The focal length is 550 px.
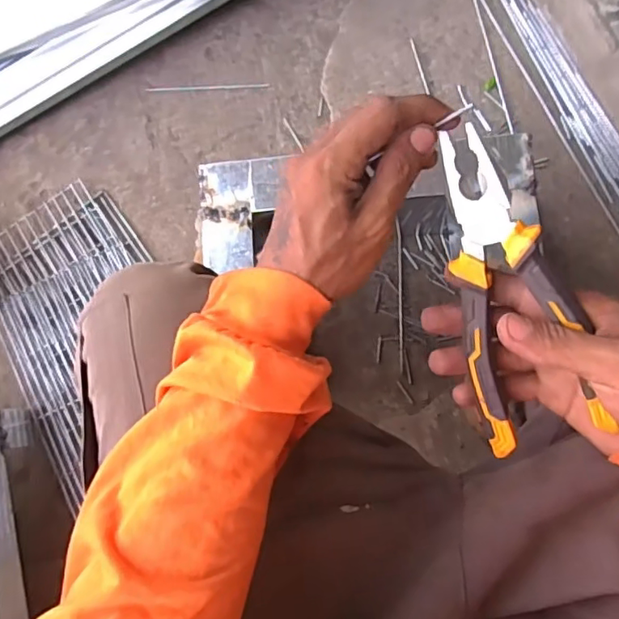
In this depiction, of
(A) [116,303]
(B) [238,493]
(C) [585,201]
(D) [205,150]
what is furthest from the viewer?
(D) [205,150]

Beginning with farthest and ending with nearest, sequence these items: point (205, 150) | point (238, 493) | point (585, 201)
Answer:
1. point (205, 150)
2. point (585, 201)
3. point (238, 493)

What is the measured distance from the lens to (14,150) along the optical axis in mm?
899

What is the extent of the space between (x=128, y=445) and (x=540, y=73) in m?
0.811

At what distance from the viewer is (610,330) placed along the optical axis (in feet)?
0.990

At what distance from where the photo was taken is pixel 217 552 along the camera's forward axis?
0.275 meters

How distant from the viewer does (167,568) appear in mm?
266

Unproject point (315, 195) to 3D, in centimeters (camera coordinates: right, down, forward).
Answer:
(0.3, -6.3, 29.6)

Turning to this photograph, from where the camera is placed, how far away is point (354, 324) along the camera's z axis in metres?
0.822

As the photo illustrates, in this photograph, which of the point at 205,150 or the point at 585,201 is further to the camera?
the point at 205,150

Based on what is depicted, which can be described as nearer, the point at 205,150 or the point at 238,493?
the point at 238,493

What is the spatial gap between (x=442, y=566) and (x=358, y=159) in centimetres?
25.5

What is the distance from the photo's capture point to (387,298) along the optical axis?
82.0 cm

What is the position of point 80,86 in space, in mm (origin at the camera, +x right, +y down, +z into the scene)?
(-374, -365, 876)

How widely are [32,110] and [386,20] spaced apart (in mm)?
593

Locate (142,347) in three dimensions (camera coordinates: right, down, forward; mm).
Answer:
(-100, 22, 328)

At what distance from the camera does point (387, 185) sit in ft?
0.995

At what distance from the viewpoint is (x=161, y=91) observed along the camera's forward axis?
88.5 cm

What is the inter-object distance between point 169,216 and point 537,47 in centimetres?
62.7

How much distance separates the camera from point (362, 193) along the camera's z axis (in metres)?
0.306

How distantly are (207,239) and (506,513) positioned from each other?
1.355ft

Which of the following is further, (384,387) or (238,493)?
(384,387)

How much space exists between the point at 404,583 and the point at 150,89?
817mm
